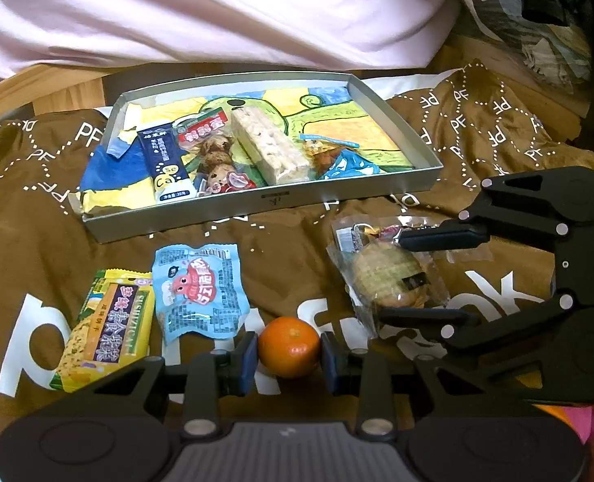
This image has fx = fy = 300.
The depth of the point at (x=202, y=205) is 24 cm.
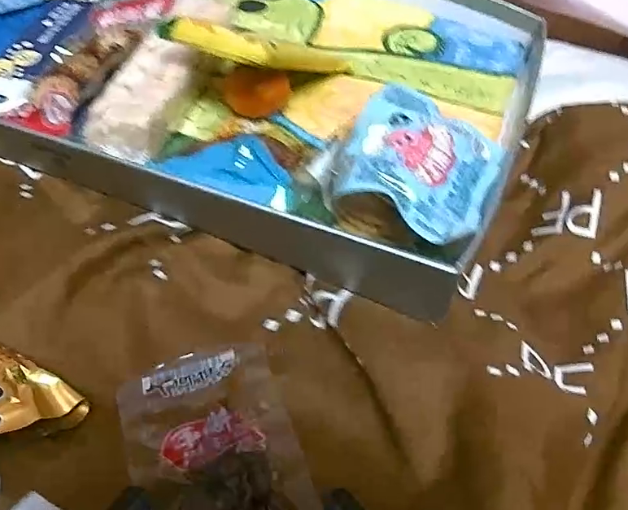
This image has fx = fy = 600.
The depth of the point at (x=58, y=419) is 18 cm.
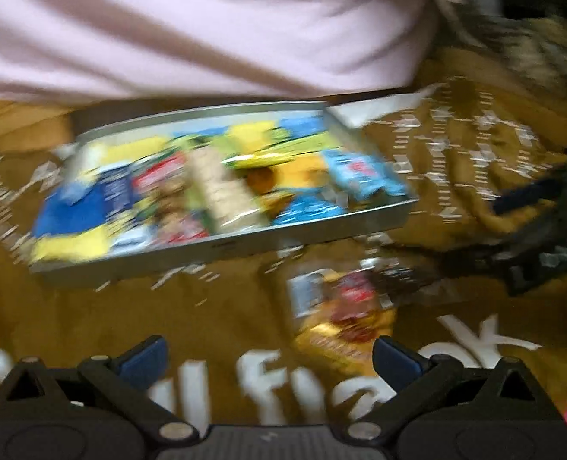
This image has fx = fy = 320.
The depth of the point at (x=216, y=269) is 26 cm.
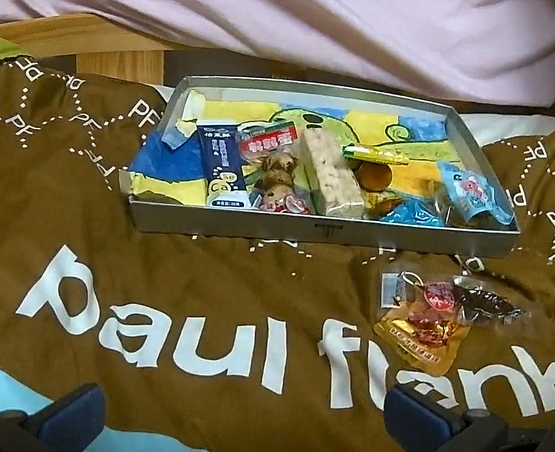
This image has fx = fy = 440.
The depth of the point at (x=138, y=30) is 50 cm.
